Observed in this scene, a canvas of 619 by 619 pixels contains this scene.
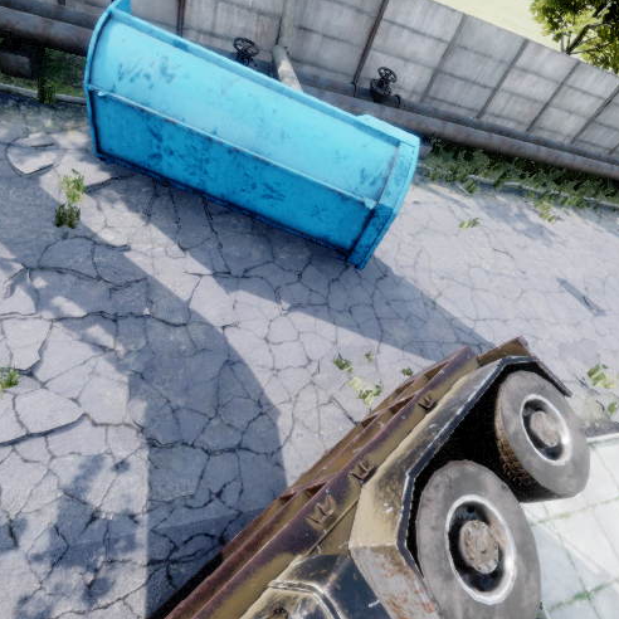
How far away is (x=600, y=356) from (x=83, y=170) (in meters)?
12.5

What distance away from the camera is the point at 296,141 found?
6774mm

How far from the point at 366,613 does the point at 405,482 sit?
3.03 ft

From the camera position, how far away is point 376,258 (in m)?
9.33

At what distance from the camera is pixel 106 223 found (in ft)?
24.8

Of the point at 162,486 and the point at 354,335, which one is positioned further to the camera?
the point at 354,335

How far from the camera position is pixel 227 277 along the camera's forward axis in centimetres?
763

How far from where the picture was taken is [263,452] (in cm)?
591

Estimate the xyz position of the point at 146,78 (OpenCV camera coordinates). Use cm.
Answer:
(-264, -378, 654)

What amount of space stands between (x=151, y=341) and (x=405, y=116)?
10137 millimetres

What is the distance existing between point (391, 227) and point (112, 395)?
24.4ft

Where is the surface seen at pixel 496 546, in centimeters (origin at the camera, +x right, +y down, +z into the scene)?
(150, 189, 324)

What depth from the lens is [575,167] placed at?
15128 mm

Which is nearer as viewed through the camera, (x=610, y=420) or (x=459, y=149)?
(x=610, y=420)

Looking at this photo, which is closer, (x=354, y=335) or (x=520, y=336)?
(x=520, y=336)

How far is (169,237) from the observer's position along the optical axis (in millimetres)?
7745

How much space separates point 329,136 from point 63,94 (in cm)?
660

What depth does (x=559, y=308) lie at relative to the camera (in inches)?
411

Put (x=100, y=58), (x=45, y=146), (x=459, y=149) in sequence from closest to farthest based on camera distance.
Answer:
(x=100, y=58)
(x=45, y=146)
(x=459, y=149)

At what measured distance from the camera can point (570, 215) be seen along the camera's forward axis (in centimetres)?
1444

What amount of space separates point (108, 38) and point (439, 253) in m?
8.19

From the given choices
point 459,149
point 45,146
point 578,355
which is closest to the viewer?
point 45,146

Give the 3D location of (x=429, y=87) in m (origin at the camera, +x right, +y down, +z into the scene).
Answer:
(4.51, -8.33, 14.37)
